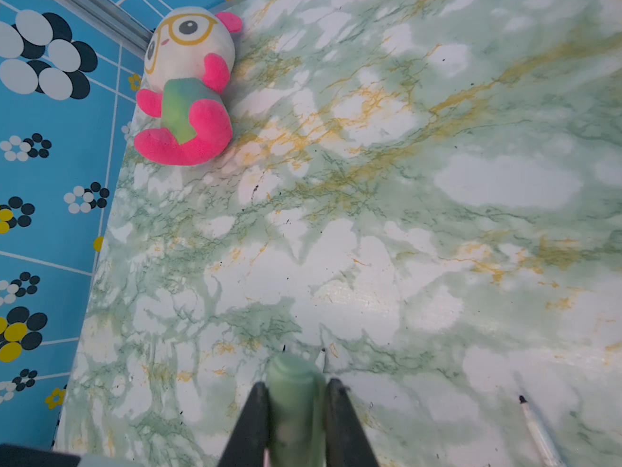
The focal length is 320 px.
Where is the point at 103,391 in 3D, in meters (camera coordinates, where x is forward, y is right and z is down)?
(0.432, -0.287, 0.204)

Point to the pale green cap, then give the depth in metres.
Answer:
(292, 409), 0.085 metres

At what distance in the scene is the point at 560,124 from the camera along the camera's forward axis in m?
0.216

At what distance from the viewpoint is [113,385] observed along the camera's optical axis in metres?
0.421

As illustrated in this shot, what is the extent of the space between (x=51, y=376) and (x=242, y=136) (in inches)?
20.70

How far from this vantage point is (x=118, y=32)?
55.1cm

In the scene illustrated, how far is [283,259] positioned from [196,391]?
169 millimetres

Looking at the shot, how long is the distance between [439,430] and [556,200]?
0.527 feet

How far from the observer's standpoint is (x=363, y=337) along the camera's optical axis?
0.260 m

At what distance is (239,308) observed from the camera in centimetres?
33.1

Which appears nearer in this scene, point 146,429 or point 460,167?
point 460,167

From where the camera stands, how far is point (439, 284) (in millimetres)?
238

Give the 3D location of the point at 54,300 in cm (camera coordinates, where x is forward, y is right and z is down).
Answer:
(52.3, -43.9, 10.7)

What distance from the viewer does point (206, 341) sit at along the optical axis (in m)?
0.348

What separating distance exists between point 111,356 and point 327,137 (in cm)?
40.8

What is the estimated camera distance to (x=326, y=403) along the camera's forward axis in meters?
0.083

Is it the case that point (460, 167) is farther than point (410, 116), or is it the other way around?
point (410, 116)

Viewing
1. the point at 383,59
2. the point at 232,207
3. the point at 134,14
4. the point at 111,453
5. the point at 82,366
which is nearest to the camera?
the point at 383,59
